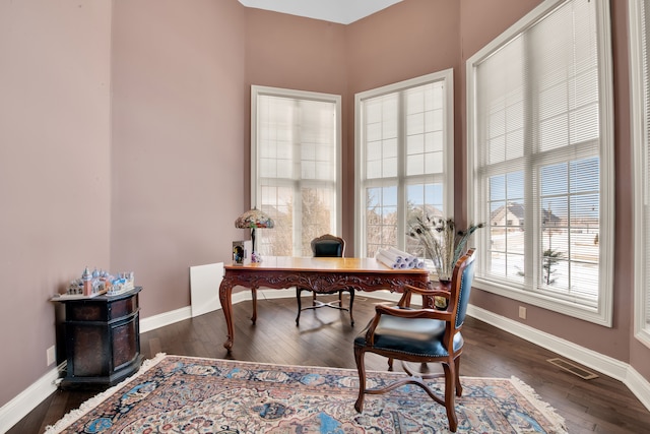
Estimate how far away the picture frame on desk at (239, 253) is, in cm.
277.0
